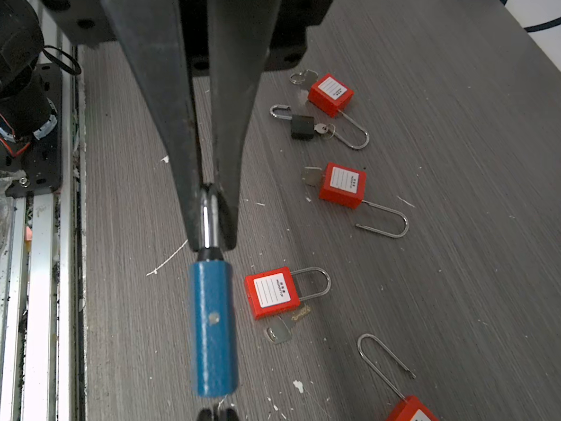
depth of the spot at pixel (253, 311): 0.30 metres
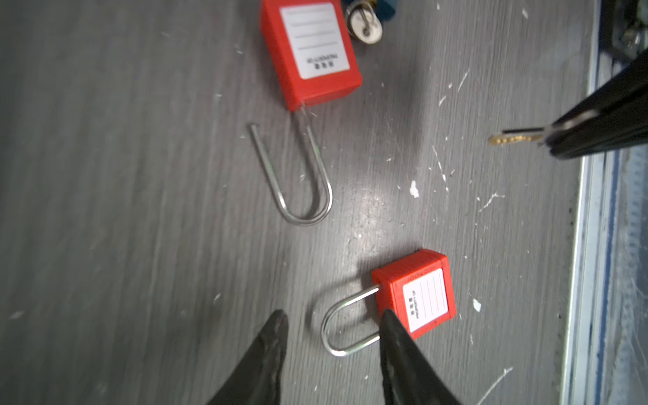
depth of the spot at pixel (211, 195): 0.12 metres
